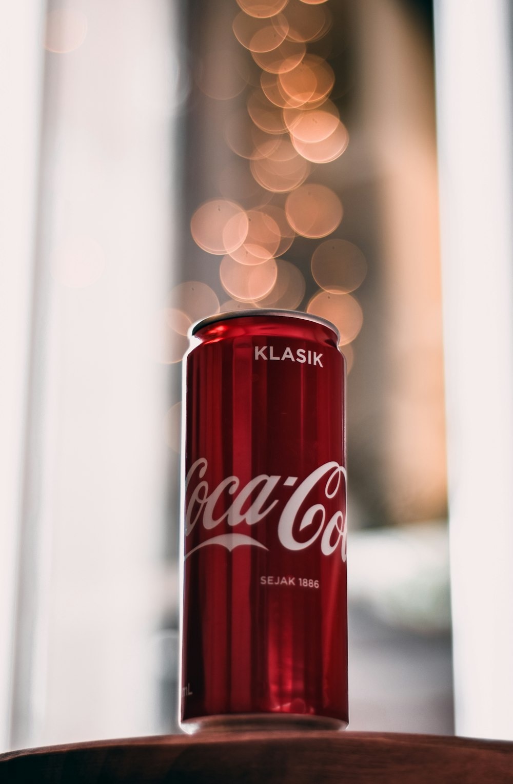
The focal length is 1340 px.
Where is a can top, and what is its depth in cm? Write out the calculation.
Location: (264, 313)
Endpoints: (194, 324), (333, 324)
Size in pixels = 333 − 194 = 139 px
Physical size ≈ 5.0 cm
Depth = focal length × physical size / size in pixels = 1340 × 5.0 / 139 = 48.2 cm
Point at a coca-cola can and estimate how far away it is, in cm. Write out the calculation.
Location: (264, 523)
Endpoints: (264, 310), (264, 723)
Size in pixels = 723 − 310 = 413 px
Physical size ≈ 14.4 cm
Depth = focal length × physical size / size in pixels = 1340 × 14.4 / 413 = 46.7 cm
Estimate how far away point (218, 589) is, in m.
0.459
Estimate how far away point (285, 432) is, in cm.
46.6
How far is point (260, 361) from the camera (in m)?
0.470
